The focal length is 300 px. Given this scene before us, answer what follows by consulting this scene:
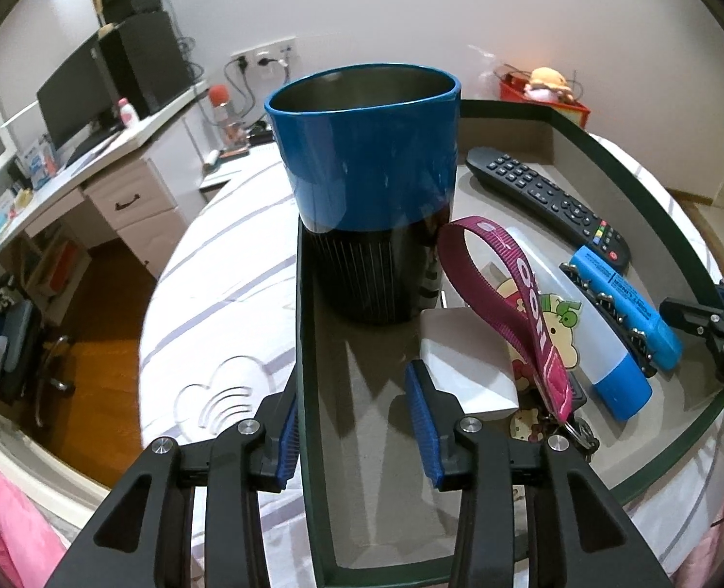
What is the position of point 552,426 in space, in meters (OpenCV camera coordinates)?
(0.082, 0.057, 0.101)

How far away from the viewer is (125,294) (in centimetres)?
117.3

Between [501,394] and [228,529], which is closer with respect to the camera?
[228,529]

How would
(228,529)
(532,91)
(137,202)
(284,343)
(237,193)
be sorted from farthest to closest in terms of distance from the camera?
(532,91) → (137,202) → (237,193) → (284,343) → (228,529)

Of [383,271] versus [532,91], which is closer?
[383,271]

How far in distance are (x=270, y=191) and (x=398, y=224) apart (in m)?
0.183

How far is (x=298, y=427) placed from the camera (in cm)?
8.5

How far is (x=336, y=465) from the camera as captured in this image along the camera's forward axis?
11.0 cm

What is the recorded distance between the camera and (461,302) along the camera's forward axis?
0.475ft

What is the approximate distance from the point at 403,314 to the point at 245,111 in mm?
1178

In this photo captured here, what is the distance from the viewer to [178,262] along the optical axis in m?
0.206

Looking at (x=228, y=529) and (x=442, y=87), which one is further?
(x=442, y=87)

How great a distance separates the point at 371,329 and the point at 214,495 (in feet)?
0.349

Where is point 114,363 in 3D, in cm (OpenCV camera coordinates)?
(-108.3, 30.8, 95.3)

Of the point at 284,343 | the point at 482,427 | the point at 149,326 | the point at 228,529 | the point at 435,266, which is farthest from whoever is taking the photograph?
the point at 149,326

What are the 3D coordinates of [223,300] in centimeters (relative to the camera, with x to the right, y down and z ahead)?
(-8.7, 0.4, 17.5)

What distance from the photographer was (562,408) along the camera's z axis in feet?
0.283

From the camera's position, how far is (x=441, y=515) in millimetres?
95

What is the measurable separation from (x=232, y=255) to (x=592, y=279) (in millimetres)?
235

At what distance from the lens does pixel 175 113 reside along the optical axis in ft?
2.208

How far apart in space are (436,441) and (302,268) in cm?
8.1

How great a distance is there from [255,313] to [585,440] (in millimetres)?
183

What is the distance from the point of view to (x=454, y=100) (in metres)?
0.072
